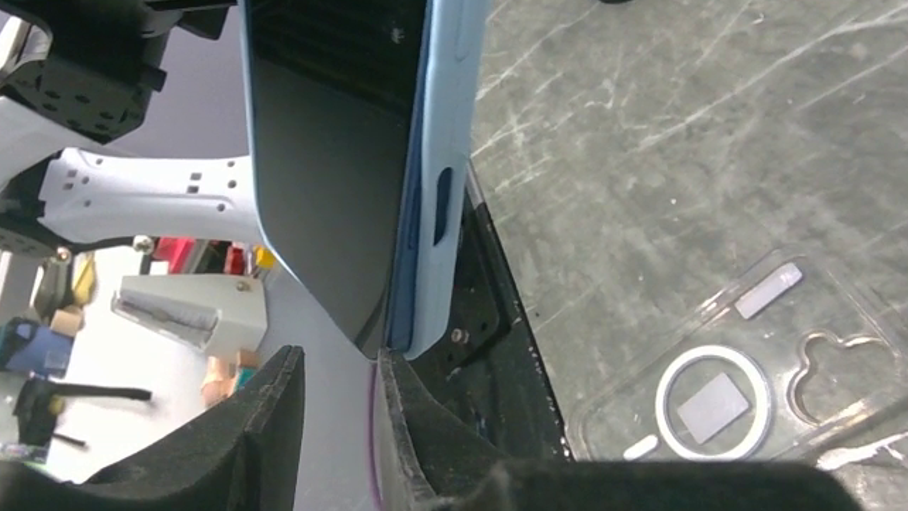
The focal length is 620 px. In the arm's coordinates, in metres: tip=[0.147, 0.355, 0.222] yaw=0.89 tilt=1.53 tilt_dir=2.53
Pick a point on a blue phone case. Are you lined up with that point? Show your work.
Blue phone case: at (446, 115)
Going straight down, the gripper lands at: (813, 491)
Gap right in the image ≈ 0.063 m, after correcting for the viewing angle (in raw pixels, the point is left of the landing spot)
Gap up in the image ≈ 0.016 m
Image right, in the arm's axes = (cos(yaw), sin(yaw)) = (cos(0.89), sin(0.89)) = (0.629, 0.777)
Image up, in the arm's axes = (-sin(yaw), cos(yaw)) = (-0.777, 0.629)
Move = gap right × image right + gap up × image up = 0.063 × (0.629, 0.777) + 0.016 × (-0.777, 0.629) = (0.027, 0.059) m
Target = tip + move = (0.147, 0.355) + (0.027, 0.059) = (0.174, 0.414) m
Distance to move = √(0.027² + 0.059²) = 0.065 m
Lined up (within 0.02 m)? 0.065 ≥ 0.02, so no
